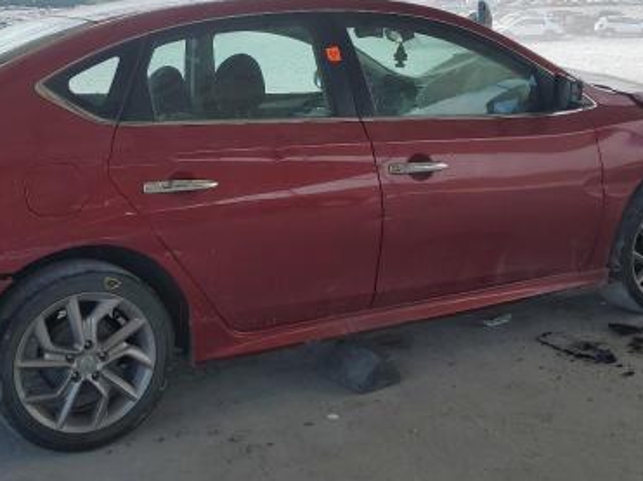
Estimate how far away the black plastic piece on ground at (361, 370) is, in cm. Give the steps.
Opposite edges: (323, 364), (400, 372)
Actual size: about 33.8 cm
Apparent size = sqrt((400 - 323)^2 + (372 - 364)^2) = 77 px
Focal length: about 860 px
Distance = focal length * actual size / apparent size = 860 * 33.8 / 77 = 377.5 cm
